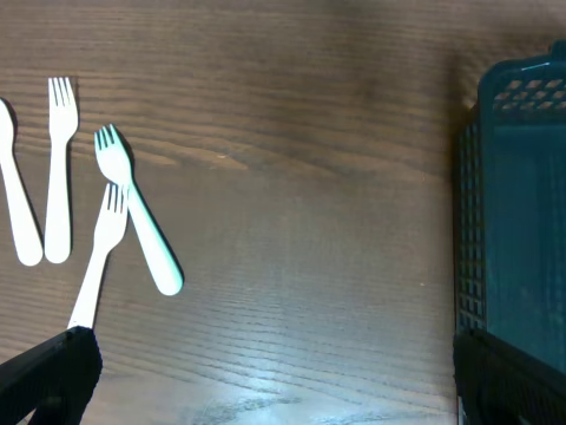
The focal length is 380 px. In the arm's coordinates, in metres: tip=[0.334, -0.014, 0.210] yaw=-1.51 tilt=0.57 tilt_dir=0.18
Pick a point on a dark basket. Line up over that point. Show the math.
Dark basket: pixel (550, 159)
Where the gripper would land: (290, 284)
Error right in the image ~ 0.205 m
Error up in the image ~ 0.100 m
Image right, in the arm's axes = (cos(yaw), sin(yaw)) = (cos(-1.51), sin(-1.51)) = (0.061, -0.998)
Image up, in the arm's axes = (-sin(yaw), cos(yaw)) = (0.998, 0.061)
Move = error right * image right + error up * image up = 0.205 * (0.061, -0.998) + 0.100 * (0.998, 0.061) = (0.112, -0.198) m
Target = tip + move = (0.334, -0.014) + (0.112, -0.198) = (0.446, -0.212) m
Distance to move = sqrt(0.112**2 + (-0.198)**2) = 0.227 m
Lined up before the move (within 0.02 m)? 0.227 >= 0.02, so no
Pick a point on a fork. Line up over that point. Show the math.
Fork: pixel (63, 108)
Where the gripper would land: (290, 284)
Error right in the image ~ -0.207 m
Error up in the image ~ 0.155 m
Image right, in the arm's axes = (cos(yaw), sin(yaw)) = (cos(-1.51), sin(-1.51)) = (0.061, -0.998)
Image up, in the arm's axes = (-sin(yaw), cos(yaw)) = (0.998, 0.061)
Move = error right * image right + error up * image up = -0.207 * (0.061, -0.998) + 0.155 * (0.998, 0.061) = (0.142, 0.216) m
Target = tip + move = (0.334, -0.014) + (0.142, 0.216) = (0.476, 0.202) m
Distance to move = sqrt(0.142**2 + 0.216**2) = 0.258 m
Lined up before the move (within 0.02 m)? 0.258 >= 0.02, so no
